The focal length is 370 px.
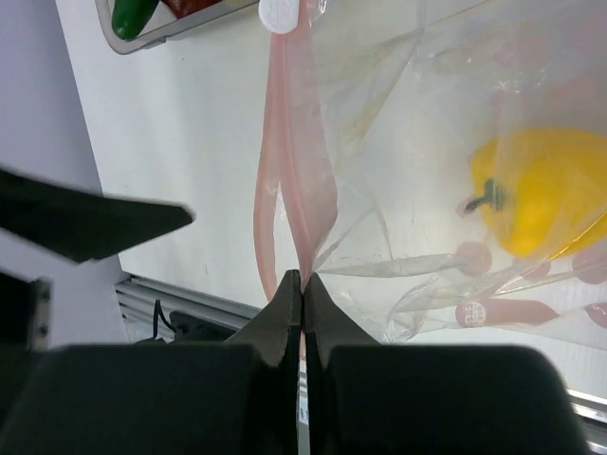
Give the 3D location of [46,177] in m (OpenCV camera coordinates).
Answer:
(-0.473, -0.098, 0.667)

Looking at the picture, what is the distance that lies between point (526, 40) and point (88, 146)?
2.422 ft

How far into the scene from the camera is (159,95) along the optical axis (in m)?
0.524

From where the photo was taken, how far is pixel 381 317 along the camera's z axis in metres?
0.395

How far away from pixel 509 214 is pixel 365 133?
14.6 centimetres

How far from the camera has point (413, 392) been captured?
0.031 metres

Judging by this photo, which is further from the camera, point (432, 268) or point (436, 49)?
point (432, 268)

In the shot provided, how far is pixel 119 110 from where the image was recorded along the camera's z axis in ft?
1.958

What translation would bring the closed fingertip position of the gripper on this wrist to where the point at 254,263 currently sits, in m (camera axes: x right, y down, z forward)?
(-0.069, 0.023, 0.353)

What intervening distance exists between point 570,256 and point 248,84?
1.175 feet

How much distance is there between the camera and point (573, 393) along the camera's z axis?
31.1 centimetres

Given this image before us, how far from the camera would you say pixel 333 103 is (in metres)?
0.367

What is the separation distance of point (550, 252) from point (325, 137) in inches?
8.88

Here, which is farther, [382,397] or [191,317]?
[191,317]

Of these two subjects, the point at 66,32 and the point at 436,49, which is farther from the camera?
the point at 66,32

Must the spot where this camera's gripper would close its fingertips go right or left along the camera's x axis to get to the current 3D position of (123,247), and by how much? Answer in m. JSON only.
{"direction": "left", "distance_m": 0.103}

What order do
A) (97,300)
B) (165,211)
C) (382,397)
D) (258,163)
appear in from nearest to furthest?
1. (382,397)
2. (165,211)
3. (258,163)
4. (97,300)

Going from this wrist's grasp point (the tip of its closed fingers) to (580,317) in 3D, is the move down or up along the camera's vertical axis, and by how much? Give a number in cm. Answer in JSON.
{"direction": "down", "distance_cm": 4.8}

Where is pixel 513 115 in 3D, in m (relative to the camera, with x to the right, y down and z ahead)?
(0.156, -0.088, 0.278)

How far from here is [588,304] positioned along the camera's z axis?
28.5 cm

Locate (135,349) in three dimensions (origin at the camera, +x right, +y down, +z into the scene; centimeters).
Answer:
(-1.6, 1.1, 3.3)

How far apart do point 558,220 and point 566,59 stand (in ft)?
0.370

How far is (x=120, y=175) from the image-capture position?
2.132 feet

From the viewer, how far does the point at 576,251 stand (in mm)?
276

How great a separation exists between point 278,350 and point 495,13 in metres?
0.306

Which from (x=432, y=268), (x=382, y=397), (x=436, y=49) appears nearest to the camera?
(x=382, y=397)

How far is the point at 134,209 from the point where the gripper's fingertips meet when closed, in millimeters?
103
